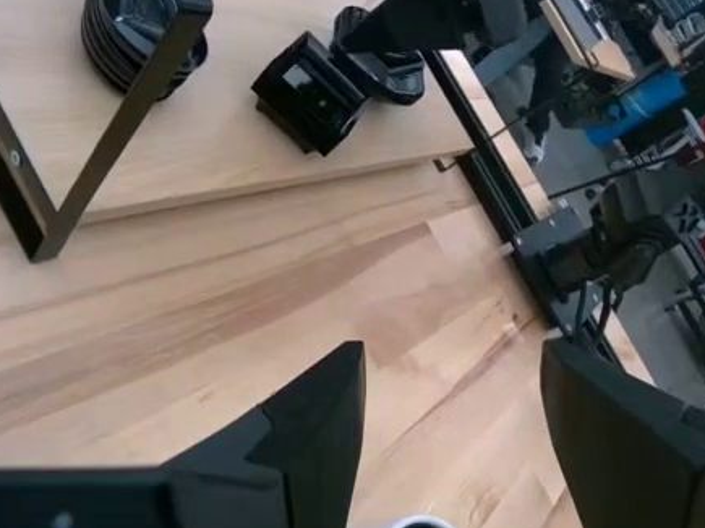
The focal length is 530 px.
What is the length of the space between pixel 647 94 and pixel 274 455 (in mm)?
4323

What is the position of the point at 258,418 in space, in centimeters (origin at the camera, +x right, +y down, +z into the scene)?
(-1.2, 2.1, 7.2)

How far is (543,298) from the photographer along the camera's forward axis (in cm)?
55.9

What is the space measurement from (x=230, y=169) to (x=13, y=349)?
5.56 inches

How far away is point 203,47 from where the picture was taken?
295mm

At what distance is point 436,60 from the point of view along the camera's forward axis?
0.641 meters

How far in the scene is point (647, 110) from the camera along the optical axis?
3.617 m

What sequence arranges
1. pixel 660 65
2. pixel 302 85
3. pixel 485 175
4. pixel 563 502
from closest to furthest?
1. pixel 302 85
2. pixel 563 502
3. pixel 485 175
4. pixel 660 65

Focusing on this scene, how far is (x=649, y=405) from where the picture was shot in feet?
0.231

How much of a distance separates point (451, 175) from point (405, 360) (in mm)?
252

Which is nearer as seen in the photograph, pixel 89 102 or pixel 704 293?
pixel 89 102

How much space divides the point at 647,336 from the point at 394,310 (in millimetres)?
3257

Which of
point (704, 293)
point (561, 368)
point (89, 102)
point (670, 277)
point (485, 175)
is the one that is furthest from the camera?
point (670, 277)

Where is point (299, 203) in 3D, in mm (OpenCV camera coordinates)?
(-39, -46, 406)

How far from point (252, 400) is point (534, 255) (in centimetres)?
37.9

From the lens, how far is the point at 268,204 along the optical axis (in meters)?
0.386

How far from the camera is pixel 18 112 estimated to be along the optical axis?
0.833 feet

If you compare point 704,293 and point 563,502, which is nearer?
point 563,502

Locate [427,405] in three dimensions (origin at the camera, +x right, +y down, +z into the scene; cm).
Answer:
(5.7, 10.9, 39.5)

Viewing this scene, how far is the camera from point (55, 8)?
11.46 inches

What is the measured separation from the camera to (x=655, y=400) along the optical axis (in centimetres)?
7.2

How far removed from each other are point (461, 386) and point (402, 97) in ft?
0.802

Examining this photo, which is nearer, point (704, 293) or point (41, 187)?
point (41, 187)
